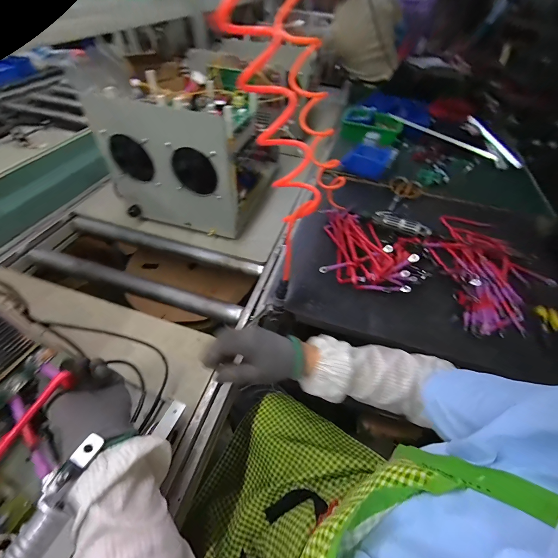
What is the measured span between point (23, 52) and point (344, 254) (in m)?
2.087

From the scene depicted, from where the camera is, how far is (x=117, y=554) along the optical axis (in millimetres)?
255

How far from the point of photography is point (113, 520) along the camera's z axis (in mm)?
266

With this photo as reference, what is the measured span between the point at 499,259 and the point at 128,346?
2.864ft

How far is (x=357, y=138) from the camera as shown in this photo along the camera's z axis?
41.60 inches

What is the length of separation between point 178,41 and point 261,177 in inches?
60.15

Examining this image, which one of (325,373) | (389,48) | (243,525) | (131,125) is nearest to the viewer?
(325,373)

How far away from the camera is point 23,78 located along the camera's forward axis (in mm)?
1370

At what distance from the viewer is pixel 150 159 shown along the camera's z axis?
611 millimetres

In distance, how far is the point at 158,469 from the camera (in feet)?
1.083

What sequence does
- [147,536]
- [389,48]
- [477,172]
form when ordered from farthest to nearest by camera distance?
[389,48] > [477,172] > [147,536]

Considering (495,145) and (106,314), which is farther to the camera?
(495,145)

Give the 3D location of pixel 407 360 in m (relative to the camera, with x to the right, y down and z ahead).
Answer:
(0.188, 0.119, 0.397)

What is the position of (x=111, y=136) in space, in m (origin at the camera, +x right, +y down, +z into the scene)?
(-0.368, -0.314, 0.596)

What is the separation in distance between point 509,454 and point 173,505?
1.351ft

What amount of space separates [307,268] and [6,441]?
0.550 metres

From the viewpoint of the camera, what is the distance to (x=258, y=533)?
48.4cm

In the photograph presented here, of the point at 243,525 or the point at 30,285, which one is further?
the point at 30,285

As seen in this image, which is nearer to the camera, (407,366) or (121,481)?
(121,481)

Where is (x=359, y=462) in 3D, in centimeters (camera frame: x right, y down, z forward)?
(14.1, 32.0, 47.3)

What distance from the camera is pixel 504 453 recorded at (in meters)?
0.219

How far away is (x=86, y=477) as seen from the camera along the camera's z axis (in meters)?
0.286

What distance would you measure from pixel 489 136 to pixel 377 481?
1454 mm
